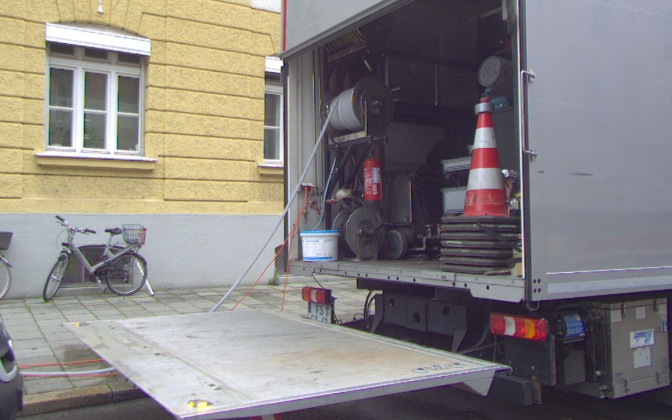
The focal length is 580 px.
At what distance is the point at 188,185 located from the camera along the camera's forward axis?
936 cm

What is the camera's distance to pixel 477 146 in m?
3.69

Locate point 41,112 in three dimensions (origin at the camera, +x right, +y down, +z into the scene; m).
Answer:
(-4.35, -1.39, 8.20)

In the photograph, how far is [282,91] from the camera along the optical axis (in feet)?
17.1

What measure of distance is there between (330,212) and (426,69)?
163 cm

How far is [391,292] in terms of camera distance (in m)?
4.67

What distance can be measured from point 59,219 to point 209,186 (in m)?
2.46

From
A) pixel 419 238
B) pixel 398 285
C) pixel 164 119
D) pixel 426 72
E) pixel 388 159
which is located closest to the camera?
pixel 398 285

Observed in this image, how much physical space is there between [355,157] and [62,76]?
571 centimetres

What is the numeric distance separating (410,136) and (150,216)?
4718mm

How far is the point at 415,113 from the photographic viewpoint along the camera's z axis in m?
6.01

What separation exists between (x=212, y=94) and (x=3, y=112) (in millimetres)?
3235

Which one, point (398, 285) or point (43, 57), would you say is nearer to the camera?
point (398, 285)

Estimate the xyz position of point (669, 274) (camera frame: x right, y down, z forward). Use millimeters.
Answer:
(2149, 402, 4071)

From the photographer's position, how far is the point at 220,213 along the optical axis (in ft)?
31.7

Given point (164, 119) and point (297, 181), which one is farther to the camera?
point (164, 119)

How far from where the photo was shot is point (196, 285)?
365 inches

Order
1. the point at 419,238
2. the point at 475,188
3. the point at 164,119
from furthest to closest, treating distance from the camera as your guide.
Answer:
the point at 164,119 → the point at 419,238 → the point at 475,188

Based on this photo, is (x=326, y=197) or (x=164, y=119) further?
(x=164, y=119)

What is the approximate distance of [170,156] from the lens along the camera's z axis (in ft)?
30.1

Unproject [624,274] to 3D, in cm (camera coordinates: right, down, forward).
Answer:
(172, 37, 374)

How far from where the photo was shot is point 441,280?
3708mm

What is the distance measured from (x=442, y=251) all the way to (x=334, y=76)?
2.27 m
